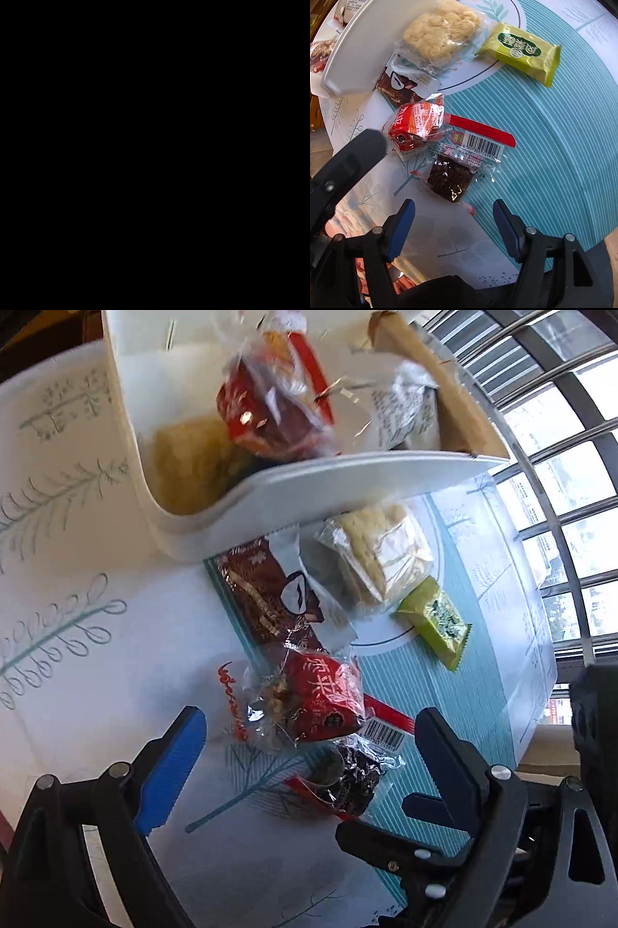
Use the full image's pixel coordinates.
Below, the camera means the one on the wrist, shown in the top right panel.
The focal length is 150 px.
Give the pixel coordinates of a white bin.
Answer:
[344,71]

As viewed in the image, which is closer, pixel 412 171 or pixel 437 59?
pixel 437 59

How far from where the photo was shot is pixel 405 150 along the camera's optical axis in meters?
0.121

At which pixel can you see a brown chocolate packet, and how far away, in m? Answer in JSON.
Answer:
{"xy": [397, 87], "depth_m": 0.138}

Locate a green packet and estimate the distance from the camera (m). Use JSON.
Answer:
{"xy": [522, 52], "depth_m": 0.089}

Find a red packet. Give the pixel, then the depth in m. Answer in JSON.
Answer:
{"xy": [415, 129], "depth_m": 0.110}

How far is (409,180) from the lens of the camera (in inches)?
6.39

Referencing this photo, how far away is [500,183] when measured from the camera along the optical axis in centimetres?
12.9

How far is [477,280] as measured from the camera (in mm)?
168

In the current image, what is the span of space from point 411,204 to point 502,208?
0.069 metres

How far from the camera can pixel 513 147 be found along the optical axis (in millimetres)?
120

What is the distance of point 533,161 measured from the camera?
11.7 cm

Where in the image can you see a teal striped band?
(572, 142)

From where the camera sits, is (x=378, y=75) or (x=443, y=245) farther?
(x=443, y=245)

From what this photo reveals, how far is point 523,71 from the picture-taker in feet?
0.330

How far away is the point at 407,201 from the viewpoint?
10.3cm

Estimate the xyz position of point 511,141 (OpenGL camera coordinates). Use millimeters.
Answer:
(41, 11, -119)

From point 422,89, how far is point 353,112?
144 mm

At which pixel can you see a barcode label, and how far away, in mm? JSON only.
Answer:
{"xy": [483, 145], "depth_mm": 126}

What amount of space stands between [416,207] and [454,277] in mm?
149

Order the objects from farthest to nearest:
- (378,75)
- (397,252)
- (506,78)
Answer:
(378,75), (506,78), (397,252)

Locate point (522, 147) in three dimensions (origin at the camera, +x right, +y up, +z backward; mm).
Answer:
(50, 6, -118)

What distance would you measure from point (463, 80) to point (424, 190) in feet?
0.407
